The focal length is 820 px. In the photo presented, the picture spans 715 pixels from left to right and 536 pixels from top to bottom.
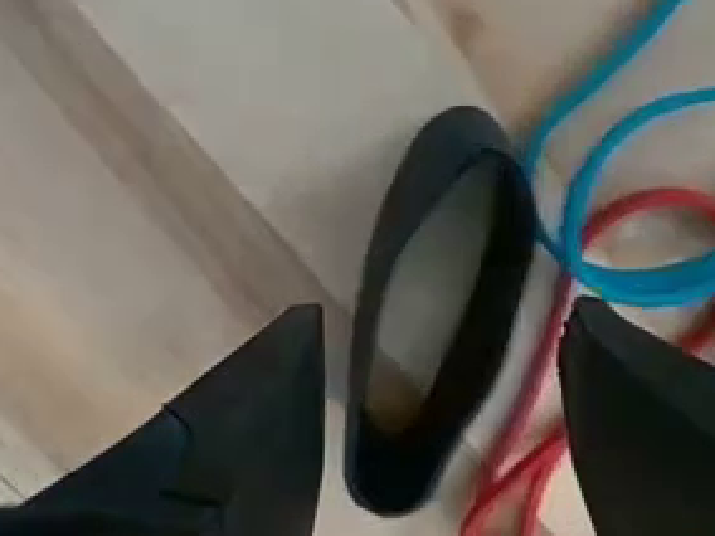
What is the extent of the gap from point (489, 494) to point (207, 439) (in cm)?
8.3

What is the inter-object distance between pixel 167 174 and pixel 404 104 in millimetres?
37

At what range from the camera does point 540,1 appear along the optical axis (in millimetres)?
105

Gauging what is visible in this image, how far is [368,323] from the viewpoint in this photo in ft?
0.42

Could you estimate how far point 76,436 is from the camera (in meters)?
0.15

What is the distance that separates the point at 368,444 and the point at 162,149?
0.06 meters

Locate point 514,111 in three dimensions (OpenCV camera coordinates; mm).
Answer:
(22, -22, 112)

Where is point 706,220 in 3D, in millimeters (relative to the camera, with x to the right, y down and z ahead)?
(50, -7, 116)

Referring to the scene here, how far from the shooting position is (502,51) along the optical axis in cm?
10.9

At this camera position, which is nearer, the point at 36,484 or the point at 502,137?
the point at 502,137

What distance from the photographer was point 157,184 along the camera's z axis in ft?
0.41

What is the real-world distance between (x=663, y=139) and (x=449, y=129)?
1.17 inches

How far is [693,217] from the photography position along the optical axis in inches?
4.56

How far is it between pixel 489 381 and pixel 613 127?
4.4 cm

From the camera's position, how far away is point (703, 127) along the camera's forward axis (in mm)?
110

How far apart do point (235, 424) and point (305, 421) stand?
0.062 ft

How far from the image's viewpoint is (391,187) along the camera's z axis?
0.12 metres

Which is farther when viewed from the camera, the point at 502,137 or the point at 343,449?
the point at 343,449

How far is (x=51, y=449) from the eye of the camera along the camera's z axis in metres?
0.15

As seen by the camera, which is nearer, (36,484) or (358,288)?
(358,288)

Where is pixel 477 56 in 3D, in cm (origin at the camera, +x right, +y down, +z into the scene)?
(1.6, -2.9, 10.9)
